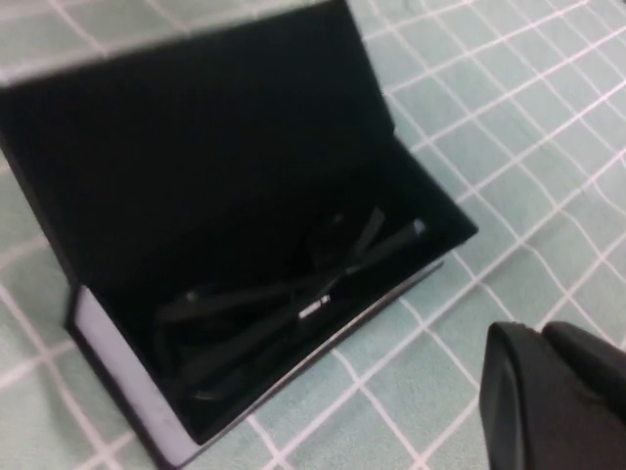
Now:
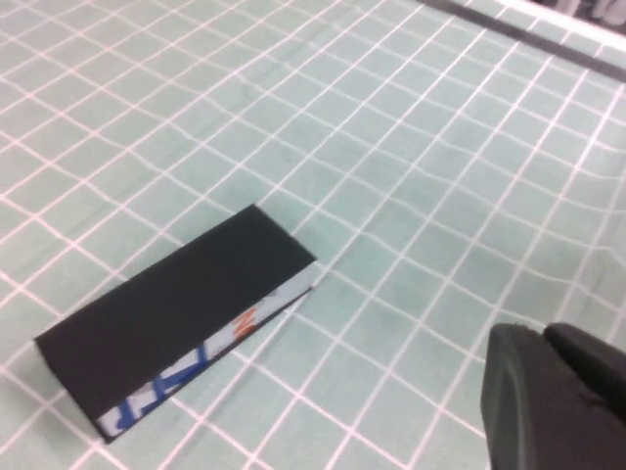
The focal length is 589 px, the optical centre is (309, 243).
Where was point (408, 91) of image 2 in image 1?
[591, 81]
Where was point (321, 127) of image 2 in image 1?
[490, 84]
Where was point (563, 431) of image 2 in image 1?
on the gripper
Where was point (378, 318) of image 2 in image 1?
hidden
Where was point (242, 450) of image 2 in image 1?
out of view
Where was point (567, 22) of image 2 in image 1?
out of view
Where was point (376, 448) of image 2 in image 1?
out of view
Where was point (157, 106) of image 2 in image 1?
out of view
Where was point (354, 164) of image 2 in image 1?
[524, 148]
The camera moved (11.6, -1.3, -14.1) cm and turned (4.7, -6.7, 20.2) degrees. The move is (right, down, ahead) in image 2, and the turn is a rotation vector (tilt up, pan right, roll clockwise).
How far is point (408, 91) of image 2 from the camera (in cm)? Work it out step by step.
Same point in image 1: (591, 81)
Lens distortion: small
Corrected for the turn = (591, 81) rotated by (-4.7, 6.7, -20.2) degrees = (601, 22)
Disparity in x = 601 - 408 = 193 px
Pixels from centre = 601 - 309 = 292 px
Depth = (focal length * move right - pixels from centre * move ahead) / disparity = (589 * 11.6 - 292 * (-14.1)) / 193 = (6832.4 - (-4117.2)) / 193 = 10949.6 / 193 = 56.7 cm
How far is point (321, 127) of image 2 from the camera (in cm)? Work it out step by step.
Same point in image 1: (490, 84)
Lens distortion: small
Corrected for the turn = (490, 84) rotated by (-4.7, 6.7, -20.2) degrees = (502, 64)
Disparity in x = 502 - 321 = 181 px
Pixels from centre = 502 - 309 = 193 px
Depth = (focal length * move right - pixels from centre * move ahead) / disparity = (589 * 11.6 - 193 * (-14.1)) / 181 = (6832.4 - (-2721.3)) / 181 = 9553.7 / 181 = 52.8 cm
